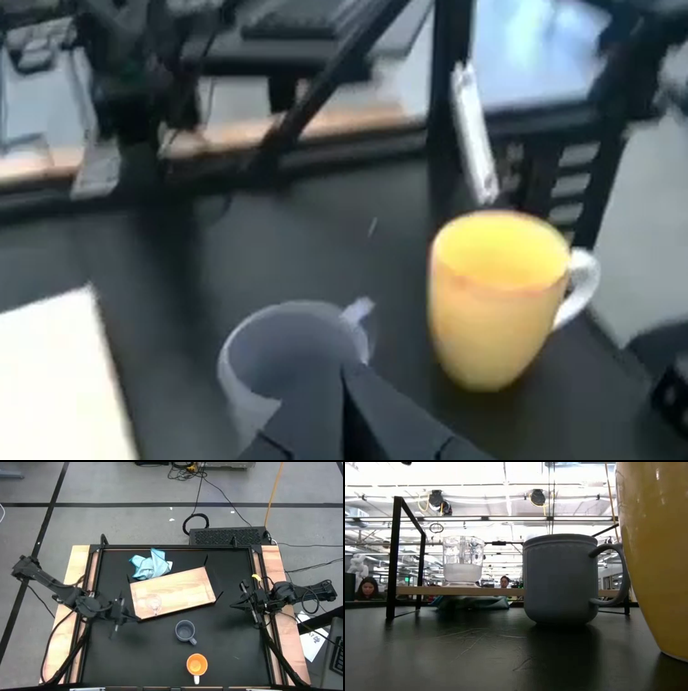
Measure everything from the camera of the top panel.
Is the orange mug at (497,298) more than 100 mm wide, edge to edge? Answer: No
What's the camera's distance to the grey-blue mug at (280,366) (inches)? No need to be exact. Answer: Approx. 16 in
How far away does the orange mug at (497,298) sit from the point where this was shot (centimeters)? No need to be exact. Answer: Approx. 36 cm
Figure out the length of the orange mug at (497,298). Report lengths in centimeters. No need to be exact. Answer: Approx. 13 cm
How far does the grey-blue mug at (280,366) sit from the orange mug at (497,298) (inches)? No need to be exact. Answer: Approx. 6 in
